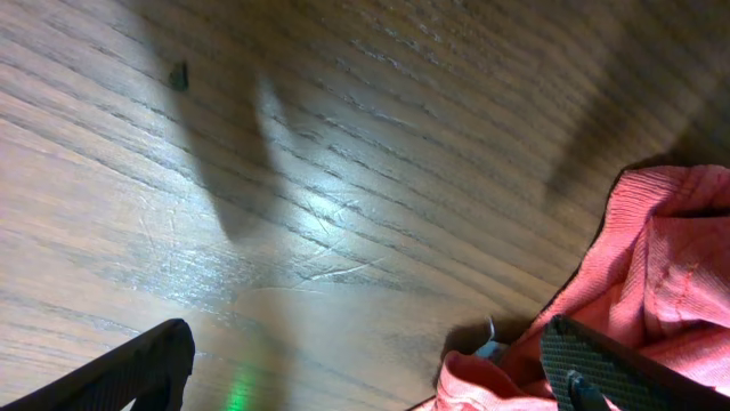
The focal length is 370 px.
- lateral correction for the red cloth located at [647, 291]: Right.
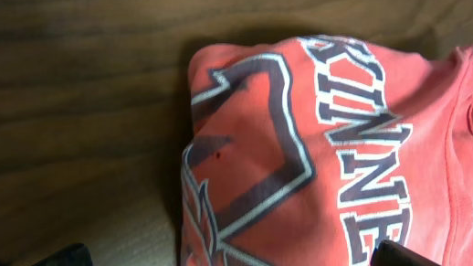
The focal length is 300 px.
- lateral correction for the T-shirt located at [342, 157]: Right.
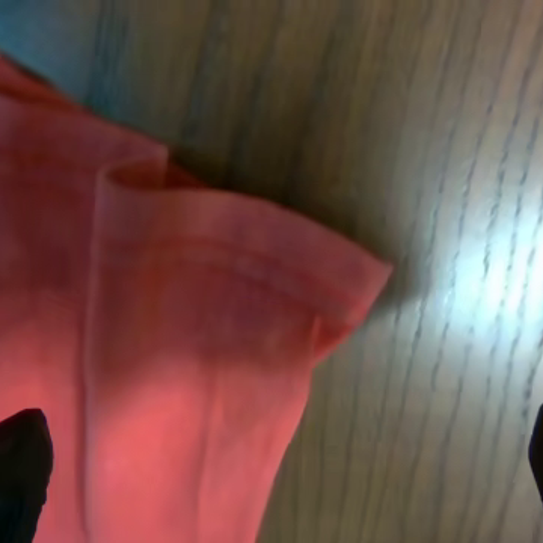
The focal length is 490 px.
- lateral correction for the red cloth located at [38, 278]: Left.
